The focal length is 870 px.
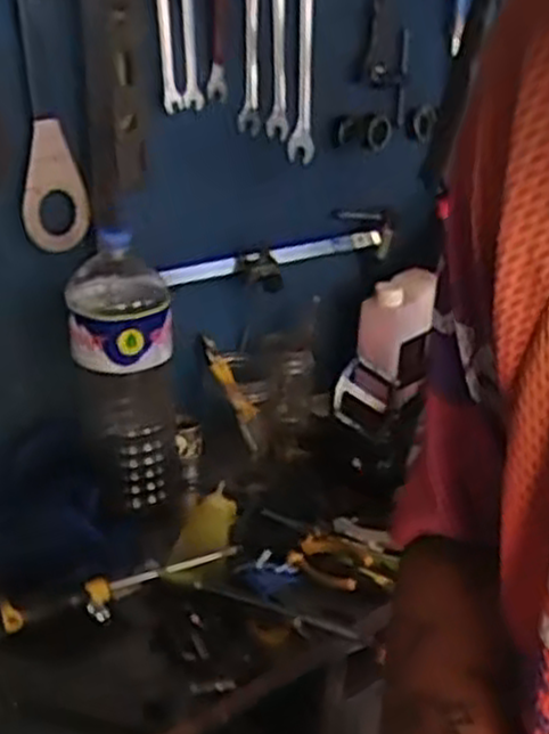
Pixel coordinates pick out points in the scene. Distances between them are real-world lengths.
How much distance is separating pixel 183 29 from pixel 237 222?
215mm

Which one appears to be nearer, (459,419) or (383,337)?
(459,419)

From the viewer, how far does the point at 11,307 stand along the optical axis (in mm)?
921

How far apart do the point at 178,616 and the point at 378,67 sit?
74.3 cm

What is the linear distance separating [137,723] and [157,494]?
1.089ft

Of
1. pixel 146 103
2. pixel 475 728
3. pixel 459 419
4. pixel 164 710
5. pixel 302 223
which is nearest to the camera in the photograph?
pixel 475 728

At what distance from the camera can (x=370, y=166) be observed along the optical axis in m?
1.192

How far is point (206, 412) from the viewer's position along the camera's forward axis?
1.130 metres

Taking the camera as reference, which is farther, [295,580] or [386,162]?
[386,162]

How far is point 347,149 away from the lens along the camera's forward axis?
1.163m

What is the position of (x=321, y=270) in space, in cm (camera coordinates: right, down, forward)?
(6.2, -12.0, 116.1)

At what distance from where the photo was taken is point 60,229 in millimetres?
941

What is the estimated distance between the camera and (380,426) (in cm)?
113.8

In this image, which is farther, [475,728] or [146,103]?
[146,103]

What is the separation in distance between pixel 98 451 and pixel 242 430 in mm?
211

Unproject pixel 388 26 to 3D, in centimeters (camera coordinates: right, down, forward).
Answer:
(14.4, -41.6, 116.6)

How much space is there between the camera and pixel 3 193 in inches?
35.08

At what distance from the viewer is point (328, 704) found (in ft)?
2.765

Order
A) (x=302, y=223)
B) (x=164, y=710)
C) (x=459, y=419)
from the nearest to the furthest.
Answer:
(x=459, y=419)
(x=164, y=710)
(x=302, y=223)

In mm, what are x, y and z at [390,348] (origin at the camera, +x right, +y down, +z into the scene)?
(155, -21, 1177)

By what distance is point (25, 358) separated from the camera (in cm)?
93.9

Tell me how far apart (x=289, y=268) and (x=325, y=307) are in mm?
84

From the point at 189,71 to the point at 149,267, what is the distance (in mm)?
208
